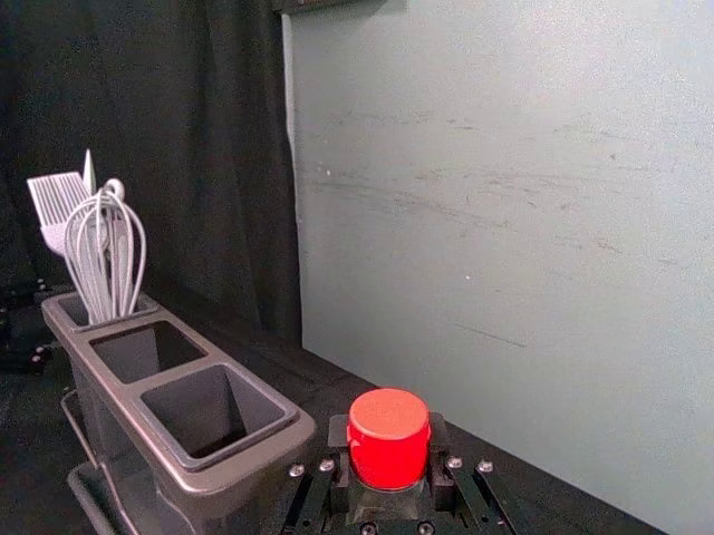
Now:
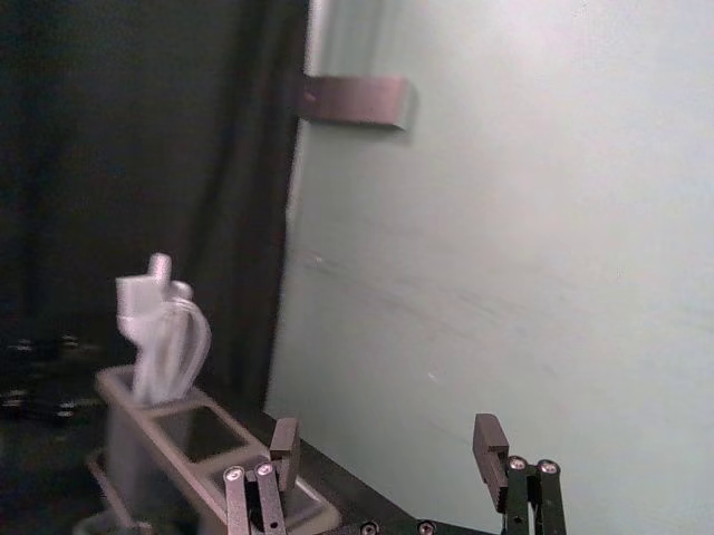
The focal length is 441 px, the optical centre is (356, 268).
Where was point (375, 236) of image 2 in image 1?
[383, 132]
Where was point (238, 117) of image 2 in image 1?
[208, 23]
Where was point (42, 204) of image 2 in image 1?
[17, 156]
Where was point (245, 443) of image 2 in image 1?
[203, 353]
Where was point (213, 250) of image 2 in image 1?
[214, 182]
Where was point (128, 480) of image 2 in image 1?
[93, 418]
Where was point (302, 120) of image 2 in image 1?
[282, 14]
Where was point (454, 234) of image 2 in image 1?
[473, 107]
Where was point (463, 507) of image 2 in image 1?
[521, 413]
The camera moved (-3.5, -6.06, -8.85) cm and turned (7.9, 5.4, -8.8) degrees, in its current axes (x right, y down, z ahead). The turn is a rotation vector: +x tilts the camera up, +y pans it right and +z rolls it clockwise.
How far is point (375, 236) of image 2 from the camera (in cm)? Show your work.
Match in image 1: (383, 132)
Lens distortion: small
With the camera's turn undone = (383, 132) rotated by (-7.9, -5.4, 8.8) degrees = (357, 199)
Parallax in y = 199 − 236 = -37 px
Pixels from centre = 199 − 268 = -69 px
Depth = (focal length × move down − pixels from centre × move ahead) ÷ parallax = (441 × (-6.06) − (-69) × (-8.85)) ÷ (-37) = (-2672.46 − 610.65) ÷ (-37) = -3283.11 ÷ (-37) = 88.7 cm
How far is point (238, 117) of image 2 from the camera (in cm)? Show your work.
Match in image 1: (208, 23)
Lens distortion: small
With the camera's turn undone = (208, 23) rotated by (-7.9, -5.4, 8.8) degrees = (206, 69)
Parallax in y = 69 − 117 = -48 px
Pixels from centre = 69 − 268 = -199 px
Depth = (focal length × move down − pixels from centre × move ahead) ÷ parallax = (441 × (-6.06) − (-199) × (-8.85)) ÷ (-48) = (-2672.46 − 1761.15) ÷ (-48) = -4433.61 ÷ (-48) = 92.4 cm
